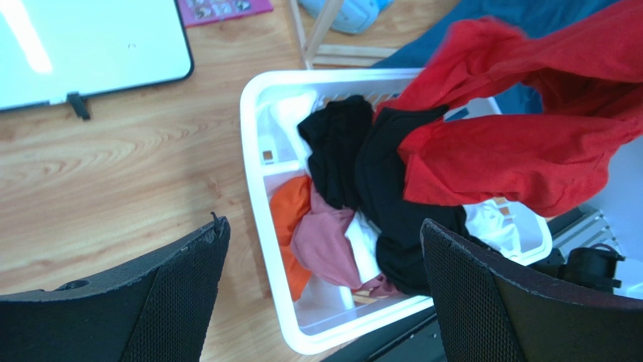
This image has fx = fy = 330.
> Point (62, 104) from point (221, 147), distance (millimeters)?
Best guess: 210 millimeters.
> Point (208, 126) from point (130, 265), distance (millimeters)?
Best guess: 441 millimeters.
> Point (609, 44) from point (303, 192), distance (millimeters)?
Best guess: 326 millimeters.
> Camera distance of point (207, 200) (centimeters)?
Point (207, 200) sits about 46.6 centimeters away.
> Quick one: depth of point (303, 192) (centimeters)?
Looks like 43.2 centimeters.
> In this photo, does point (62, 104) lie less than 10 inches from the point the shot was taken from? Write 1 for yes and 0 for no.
0
